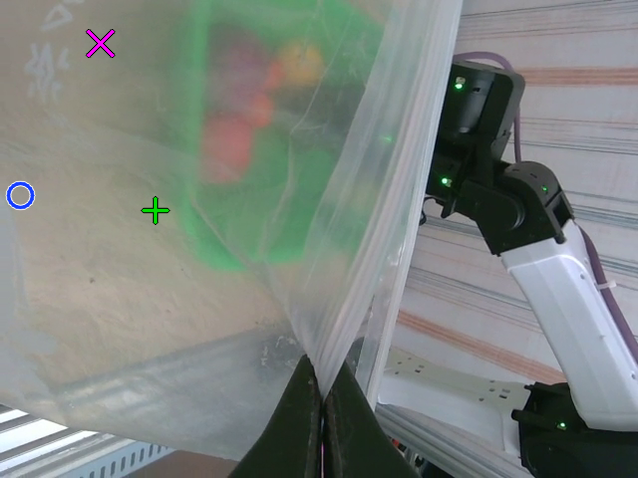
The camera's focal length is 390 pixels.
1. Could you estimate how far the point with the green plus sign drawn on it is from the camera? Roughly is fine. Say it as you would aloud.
Thirty-four centimetres
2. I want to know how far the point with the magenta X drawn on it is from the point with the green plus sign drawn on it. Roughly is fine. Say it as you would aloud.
Fourteen centimetres
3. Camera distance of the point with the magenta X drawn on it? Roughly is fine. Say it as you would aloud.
Thirty centimetres
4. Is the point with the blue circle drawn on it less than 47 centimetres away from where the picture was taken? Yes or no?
Yes
